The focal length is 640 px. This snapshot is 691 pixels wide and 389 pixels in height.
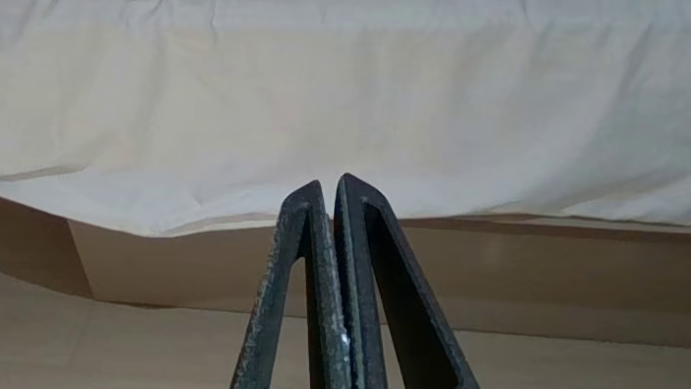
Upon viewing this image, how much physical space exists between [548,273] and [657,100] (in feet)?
1.092

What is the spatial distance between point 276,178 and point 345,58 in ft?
0.532

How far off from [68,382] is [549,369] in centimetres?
71.8

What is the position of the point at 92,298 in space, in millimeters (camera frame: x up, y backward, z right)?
(-173, -1012, -420)

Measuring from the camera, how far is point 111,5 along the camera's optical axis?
62.9 cm

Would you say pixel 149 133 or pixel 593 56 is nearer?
pixel 593 56

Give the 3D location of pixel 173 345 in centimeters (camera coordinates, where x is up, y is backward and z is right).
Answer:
(-23.4, -95.9, -26.7)

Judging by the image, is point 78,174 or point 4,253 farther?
point 4,253

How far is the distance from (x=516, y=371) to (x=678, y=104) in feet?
1.540

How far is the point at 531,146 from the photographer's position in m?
0.684

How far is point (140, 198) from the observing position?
73.8cm

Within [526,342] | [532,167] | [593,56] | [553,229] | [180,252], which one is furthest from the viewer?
[526,342]

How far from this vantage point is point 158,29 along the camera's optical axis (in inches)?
24.99

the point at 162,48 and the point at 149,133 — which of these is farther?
the point at 149,133

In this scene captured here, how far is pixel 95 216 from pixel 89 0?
0.813 ft

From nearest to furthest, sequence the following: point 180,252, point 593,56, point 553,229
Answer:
point 593,56 < point 553,229 < point 180,252

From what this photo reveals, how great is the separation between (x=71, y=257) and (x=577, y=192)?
81.6 cm

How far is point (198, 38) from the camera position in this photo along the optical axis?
637 mm

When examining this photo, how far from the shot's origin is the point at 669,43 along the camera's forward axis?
63.7 centimetres

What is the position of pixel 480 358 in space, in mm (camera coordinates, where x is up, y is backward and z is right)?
(-249, -980, 201)

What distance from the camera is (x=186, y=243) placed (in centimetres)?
92.3

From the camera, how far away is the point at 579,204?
0.735 m

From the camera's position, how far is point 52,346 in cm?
94.4
